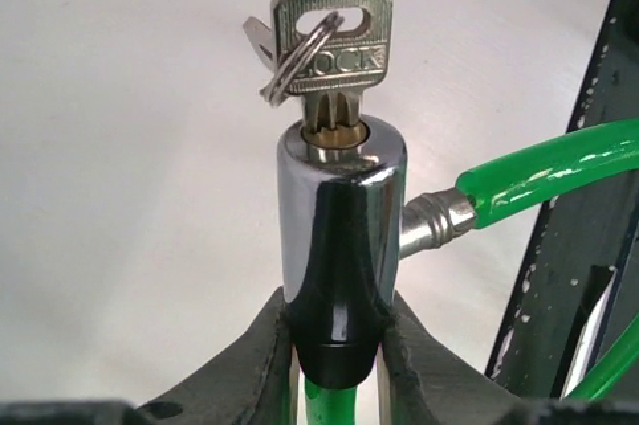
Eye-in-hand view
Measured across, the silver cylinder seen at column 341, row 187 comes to 0.020 m.
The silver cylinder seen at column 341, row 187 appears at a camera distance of 0.087 m.
